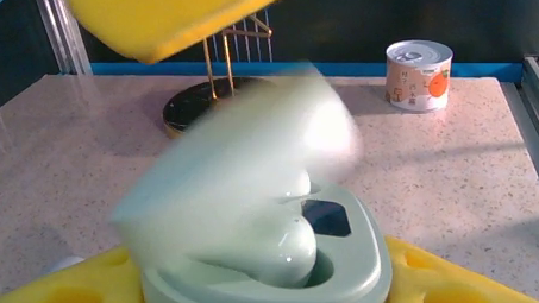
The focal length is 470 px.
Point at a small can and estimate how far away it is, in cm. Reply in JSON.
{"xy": [419, 64], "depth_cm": 52.5}
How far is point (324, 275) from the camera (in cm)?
6.7
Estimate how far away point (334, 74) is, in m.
0.68
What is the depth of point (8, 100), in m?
0.71
